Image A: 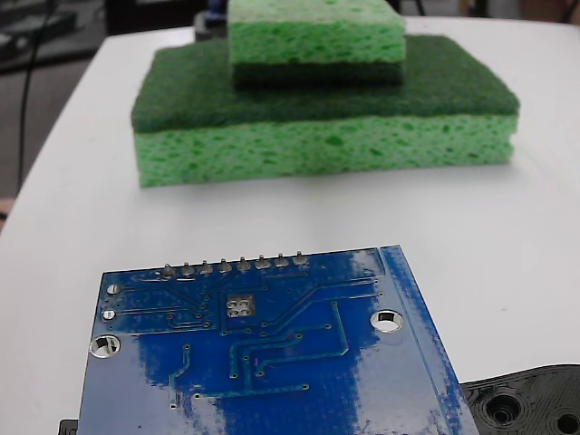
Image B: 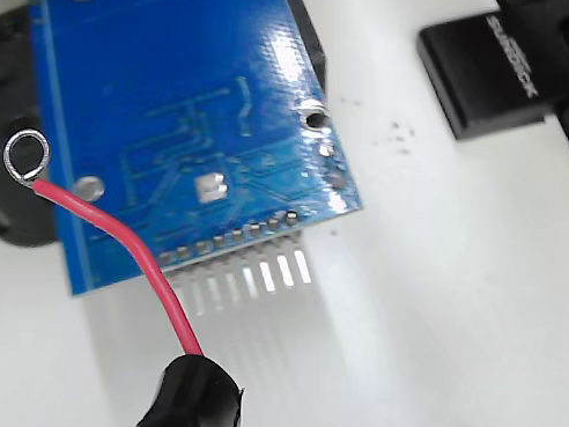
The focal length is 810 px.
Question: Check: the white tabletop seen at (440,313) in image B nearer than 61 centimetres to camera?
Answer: yes

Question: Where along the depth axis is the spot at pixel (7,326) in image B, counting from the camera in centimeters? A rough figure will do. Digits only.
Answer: 30

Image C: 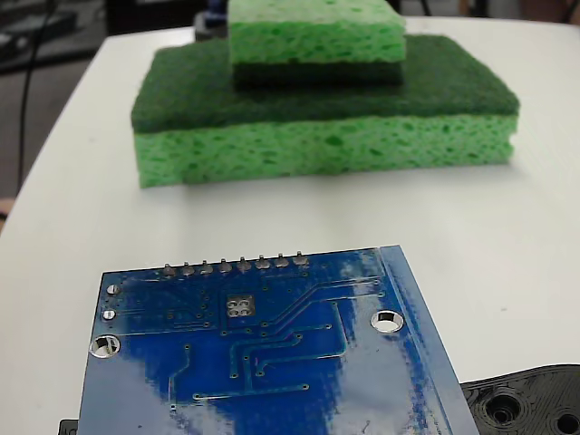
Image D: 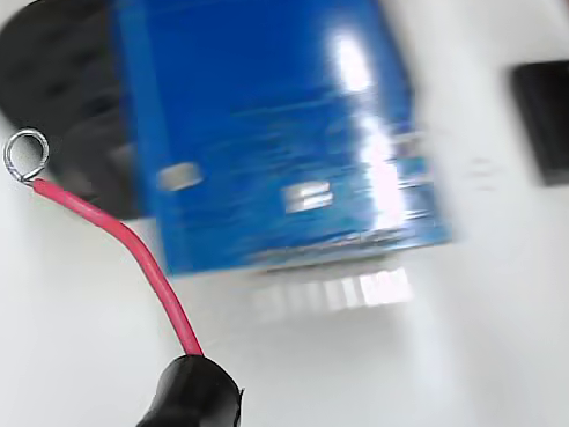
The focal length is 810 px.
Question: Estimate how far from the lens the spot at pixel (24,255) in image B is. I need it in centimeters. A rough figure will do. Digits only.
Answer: 31

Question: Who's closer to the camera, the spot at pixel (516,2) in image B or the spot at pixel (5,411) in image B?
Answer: spot at pixel (5,411) in image B

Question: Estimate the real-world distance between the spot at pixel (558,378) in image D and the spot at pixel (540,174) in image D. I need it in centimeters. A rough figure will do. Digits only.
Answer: 8

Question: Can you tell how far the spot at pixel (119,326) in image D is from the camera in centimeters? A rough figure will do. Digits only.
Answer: 29

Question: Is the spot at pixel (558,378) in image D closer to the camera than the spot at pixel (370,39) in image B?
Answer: yes

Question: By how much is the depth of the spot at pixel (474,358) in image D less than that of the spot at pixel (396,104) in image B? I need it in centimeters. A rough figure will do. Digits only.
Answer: 4

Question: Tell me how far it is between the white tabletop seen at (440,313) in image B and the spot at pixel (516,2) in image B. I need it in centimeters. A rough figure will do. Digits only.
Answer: 14

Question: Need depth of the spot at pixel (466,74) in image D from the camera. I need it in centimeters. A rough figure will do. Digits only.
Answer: 33

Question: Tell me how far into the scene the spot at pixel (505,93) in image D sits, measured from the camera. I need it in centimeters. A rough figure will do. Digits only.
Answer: 32

